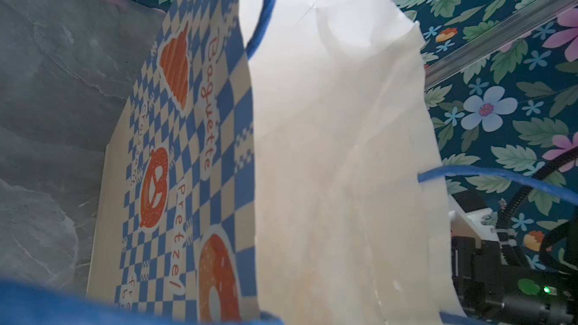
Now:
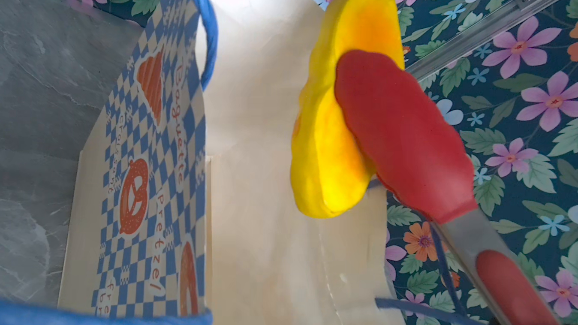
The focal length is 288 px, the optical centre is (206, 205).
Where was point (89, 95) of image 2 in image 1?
[116, 86]
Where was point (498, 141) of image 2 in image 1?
[559, 132]
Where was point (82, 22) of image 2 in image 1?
[110, 12]
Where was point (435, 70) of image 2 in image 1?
[484, 54]
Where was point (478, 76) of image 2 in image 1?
[538, 59]
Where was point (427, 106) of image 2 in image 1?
moved
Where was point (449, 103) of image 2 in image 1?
[500, 90]
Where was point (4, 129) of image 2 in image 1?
[35, 120]
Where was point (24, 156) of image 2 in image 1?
[54, 147]
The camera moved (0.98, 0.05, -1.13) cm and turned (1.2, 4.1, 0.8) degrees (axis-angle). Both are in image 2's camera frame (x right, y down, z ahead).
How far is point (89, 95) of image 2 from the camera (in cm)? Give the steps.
In image 1: (116, 86)
Lens distortion: small, but non-square pixels can throw off triangulation
Depth ≈ 39.2 cm
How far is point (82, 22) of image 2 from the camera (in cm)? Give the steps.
In image 1: (110, 12)
Lens distortion: small, but non-square pixels can throw off triangulation
Depth ≈ 42.0 cm
